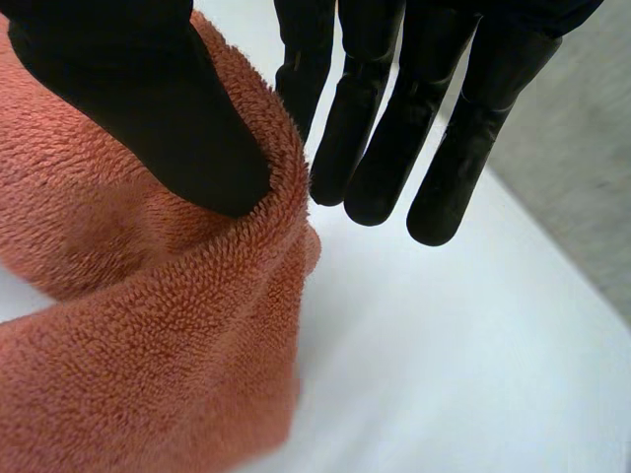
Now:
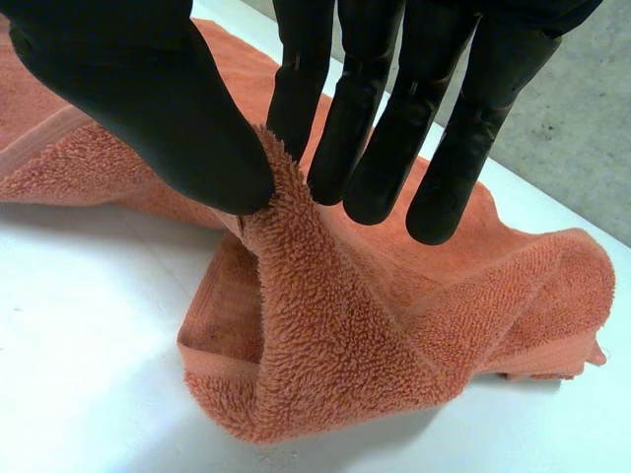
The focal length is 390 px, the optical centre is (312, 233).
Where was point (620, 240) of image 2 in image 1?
[524, 208]
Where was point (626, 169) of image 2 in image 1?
[542, 150]
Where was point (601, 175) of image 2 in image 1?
[523, 151]
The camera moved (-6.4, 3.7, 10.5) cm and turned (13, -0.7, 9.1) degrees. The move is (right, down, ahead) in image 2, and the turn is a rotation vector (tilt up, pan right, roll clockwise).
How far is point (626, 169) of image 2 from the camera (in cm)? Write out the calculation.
Match in image 1: (542, 150)
Lens distortion: small
Corrected for the turn = (542, 150) rotated by (-13, 0.7, -9.1) degrees = (532, 204)
Disparity in x = 532 − 626 = -94 px
Pixels from centre = 532 − 312 = 220 px
Depth = (focal length × move right − pixels from centre × move ahead) / disparity = (390 × (-6.4) − 220 × 10.5) / (-94) = (-2496 − 2310) / (-94) = -4806 / (-94) = 51.1 cm
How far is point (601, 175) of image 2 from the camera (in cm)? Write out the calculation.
Match in image 1: (523, 151)
Lens distortion: small
Corrected for the turn = (523, 151) rotated by (-13, 0.7, -9.1) degrees = (514, 208)
Disparity in x = 514 − 601 = -87 px
Pixels from centre = 514 − 312 = 202 px
Depth = (focal length × move right − pixels from centre × move ahead) / disparity = (390 × (-6.4) − 202 × 10.5) / (-87) = (-2496 − 2121) / (-87) = -4617 / (-87) = 53.1 cm
